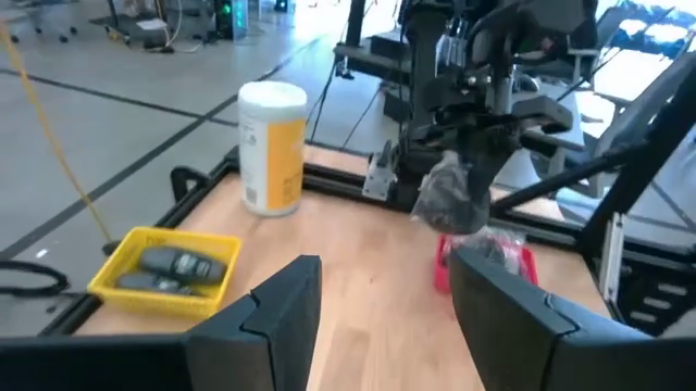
Measure the gap from the fingertips to the black oval roll-on deodorant seen at column 185, row 265.
Answer: around 43.9 cm
In gripper-forward terms, how far away is the yellow tray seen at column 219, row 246 from the tips?
Answer: around 35.2 cm
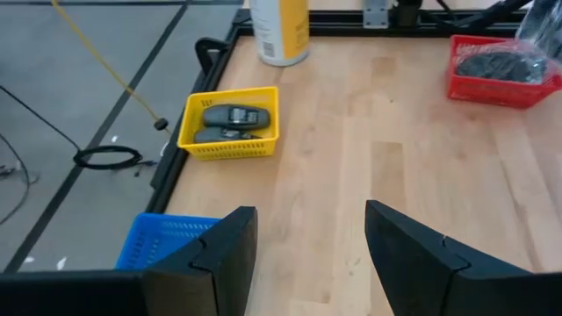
Measure the gap from the fingertips to the blue tray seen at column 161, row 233.
Answer: around 34.0 cm
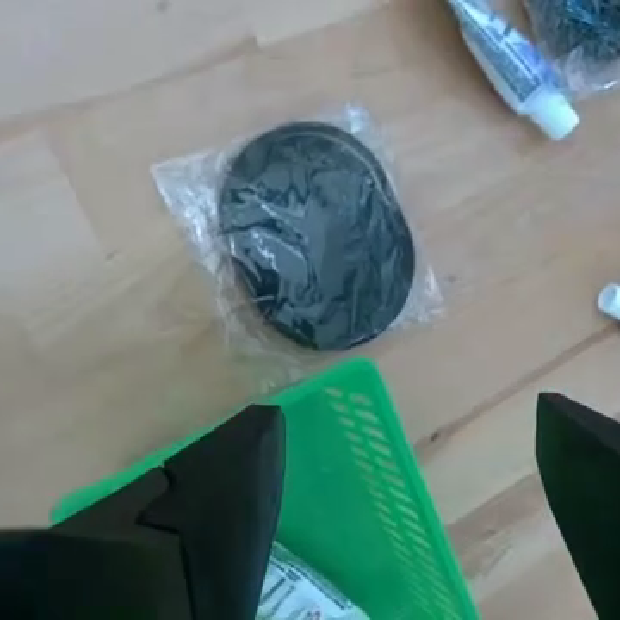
Measure the gap from the fingertips to the dark disc seen at column 314, row 229.
Answer: around 14.2 cm
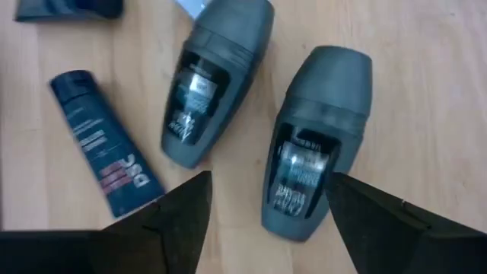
Measure the gap from the fingertips to the black oval roll-on deodorant seen at column 325, row 110.
Answer: around 4.3 cm
